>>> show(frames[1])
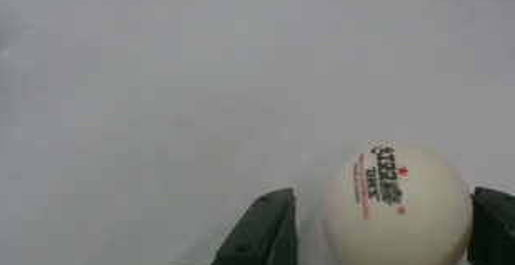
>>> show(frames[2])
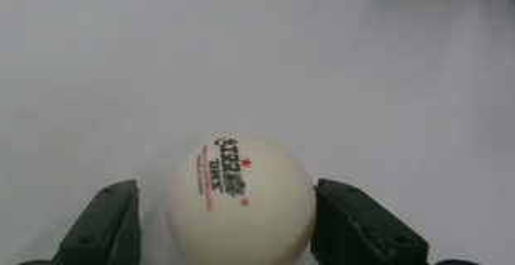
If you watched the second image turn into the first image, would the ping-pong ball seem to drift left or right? Right
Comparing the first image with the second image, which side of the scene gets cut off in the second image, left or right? Left
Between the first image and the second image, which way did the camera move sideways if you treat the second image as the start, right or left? Left
